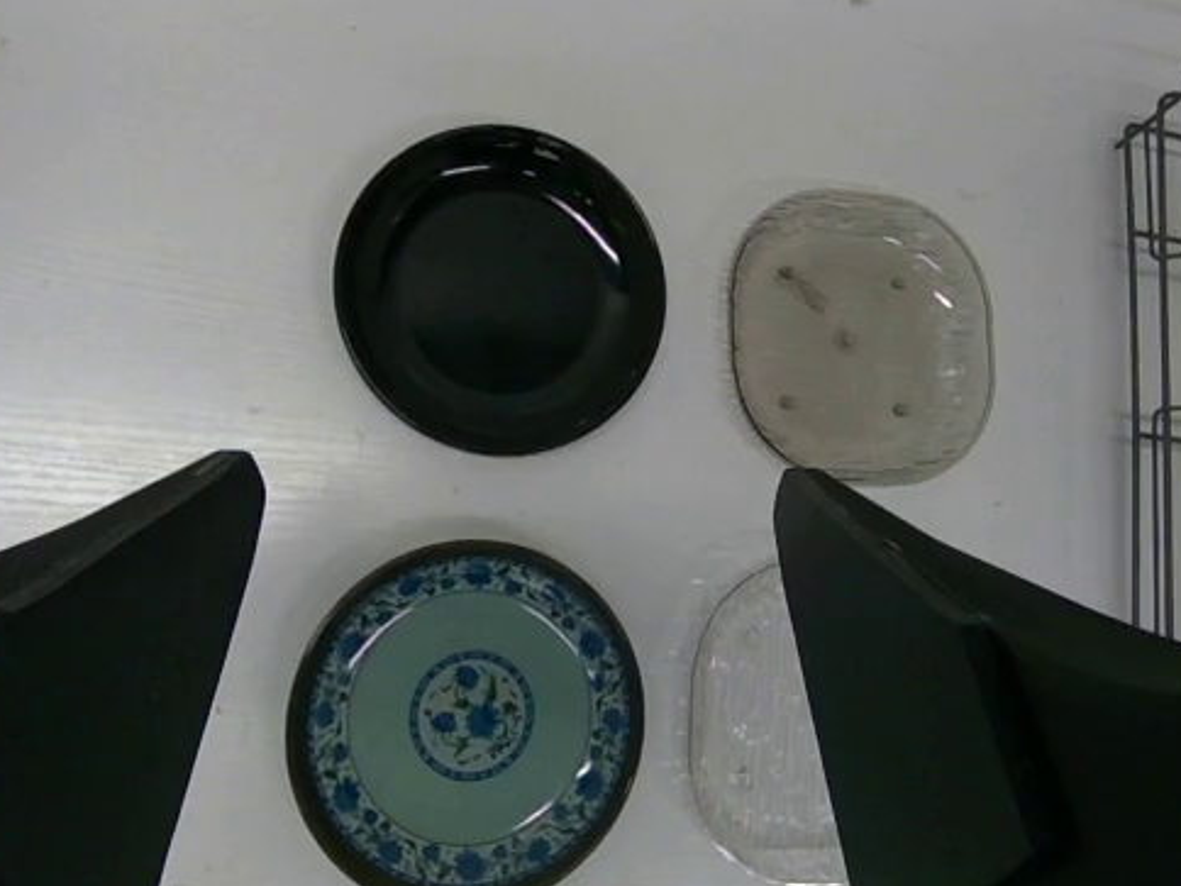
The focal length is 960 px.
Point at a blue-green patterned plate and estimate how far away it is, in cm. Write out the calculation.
Position in the image: (467, 694)
Opposite edges: (289, 728), (640, 728)
Size in the image = 640 - 289 = 351 px
Real size: about 14.8 cm
Depth = focal length * real size / size in the image = 960 * 14.8 / 351 = 40.5 cm
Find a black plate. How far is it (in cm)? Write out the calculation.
Position in the image: (498, 277)
Opposite edges: (335, 290), (664, 290)
Size in the image = 664 - 335 = 329 px
Real size: about 15.0 cm
Depth = focal length * real size / size in the image = 960 * 15.0 / 329 = 43.8 cm
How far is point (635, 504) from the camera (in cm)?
44.4
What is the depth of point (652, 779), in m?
0.427
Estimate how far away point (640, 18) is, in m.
0.482
